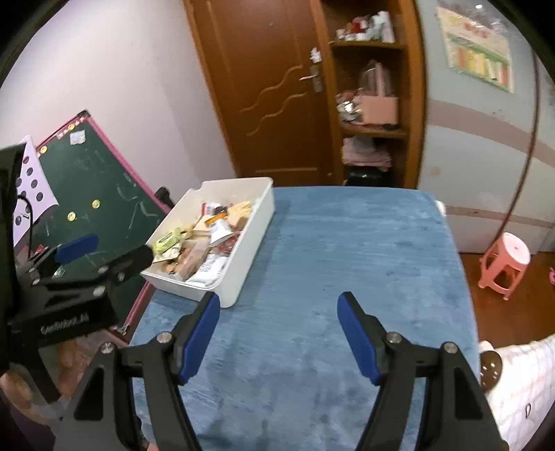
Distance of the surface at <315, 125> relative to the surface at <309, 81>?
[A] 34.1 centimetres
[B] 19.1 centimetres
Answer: [A]
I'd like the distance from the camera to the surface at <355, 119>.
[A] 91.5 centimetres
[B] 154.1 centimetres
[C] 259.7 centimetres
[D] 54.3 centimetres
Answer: [A]
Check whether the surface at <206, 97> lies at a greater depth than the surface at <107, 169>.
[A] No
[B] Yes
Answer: [B]
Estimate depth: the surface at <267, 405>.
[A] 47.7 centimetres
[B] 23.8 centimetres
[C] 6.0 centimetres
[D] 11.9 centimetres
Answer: [B]
